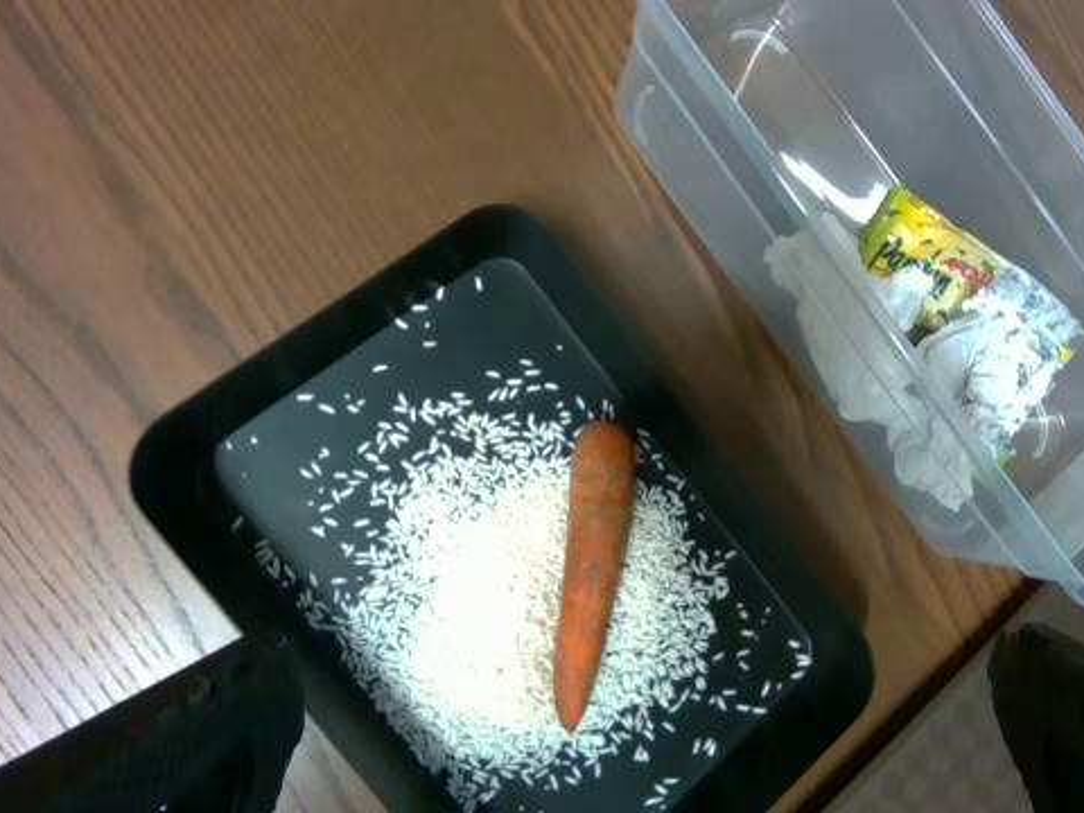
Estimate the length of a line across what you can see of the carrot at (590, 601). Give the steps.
Real span ≈ 12.8 cm
Opposite edges: (580, 722), (607, 423)
Apparent span = √((607 - 580)² + (722 - 423)²) = 300 px
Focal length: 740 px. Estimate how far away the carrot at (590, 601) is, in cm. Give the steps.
Distance from the camera = focal length · real span / apparent span = 740 · 12.8 / 300 = 31.6 cm
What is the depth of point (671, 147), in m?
0.328
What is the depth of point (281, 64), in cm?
32.7
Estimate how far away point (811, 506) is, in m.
0.364
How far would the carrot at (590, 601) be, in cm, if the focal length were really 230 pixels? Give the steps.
Distance from the camera = focal length · real span / apparent span = 230 · 12.8 / 300 = 9.8 cm
